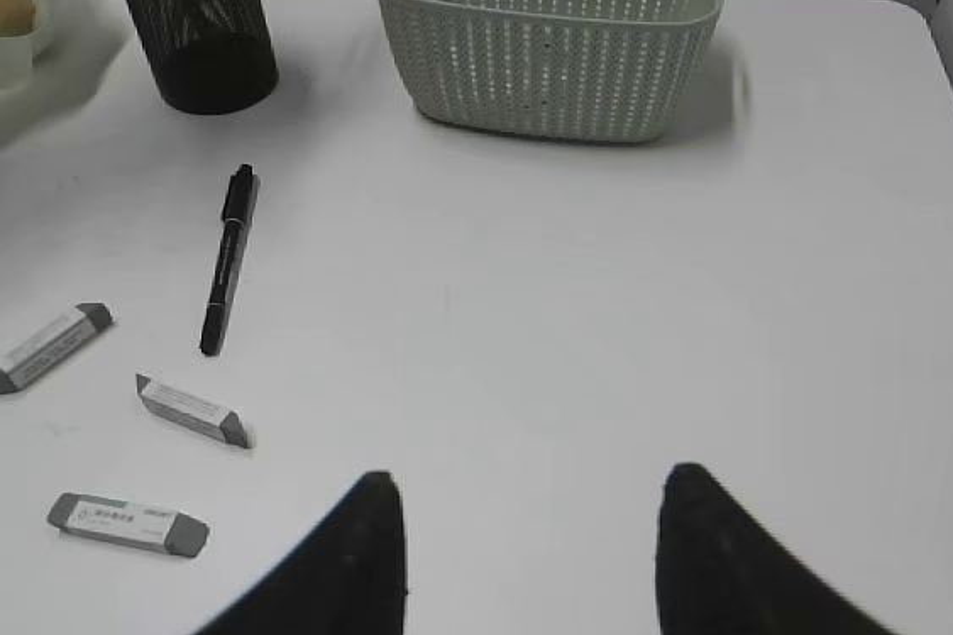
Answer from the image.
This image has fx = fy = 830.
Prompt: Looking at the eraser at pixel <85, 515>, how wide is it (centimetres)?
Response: 1.7cm

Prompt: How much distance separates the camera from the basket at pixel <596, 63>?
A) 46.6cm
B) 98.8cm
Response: A

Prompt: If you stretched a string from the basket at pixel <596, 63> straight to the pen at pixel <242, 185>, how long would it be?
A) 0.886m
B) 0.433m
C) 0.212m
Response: C

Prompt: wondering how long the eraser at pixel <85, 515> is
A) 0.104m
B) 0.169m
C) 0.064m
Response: C

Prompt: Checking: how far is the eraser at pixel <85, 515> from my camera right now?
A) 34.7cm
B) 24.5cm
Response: A

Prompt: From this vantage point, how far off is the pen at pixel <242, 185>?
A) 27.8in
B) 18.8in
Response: B

